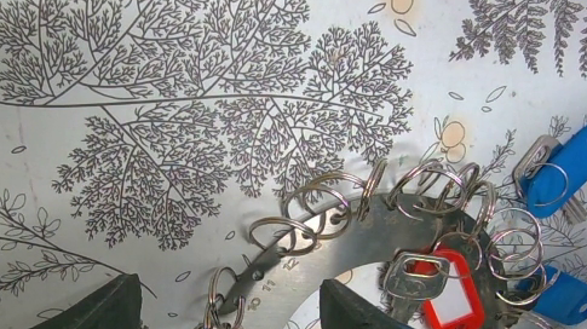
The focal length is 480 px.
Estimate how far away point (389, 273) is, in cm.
18.5
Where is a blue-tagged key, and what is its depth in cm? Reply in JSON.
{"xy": [582, 156], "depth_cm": 19.2}
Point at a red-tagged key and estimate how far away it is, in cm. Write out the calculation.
Pixel: (455, 311)
Opposite edges: (424, 302), (475, 287)
Span in the image = √((475 − 424)² + (302 − 287)²) = 53 px
Actual span ≈ 2.3 cm
Distance from the camera = focal length × actual span ÷ span in the image = 480 × 2.3 ÷ 53 = 20.8 cm
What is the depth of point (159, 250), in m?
0.16
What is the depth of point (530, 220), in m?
0.20
